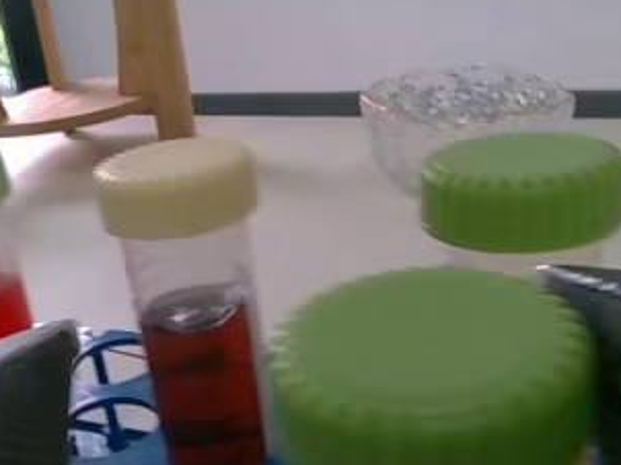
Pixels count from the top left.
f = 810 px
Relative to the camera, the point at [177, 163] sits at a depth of 17.3cm.
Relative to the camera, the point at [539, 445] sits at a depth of 8.3cm.
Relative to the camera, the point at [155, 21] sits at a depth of 62.0cm.
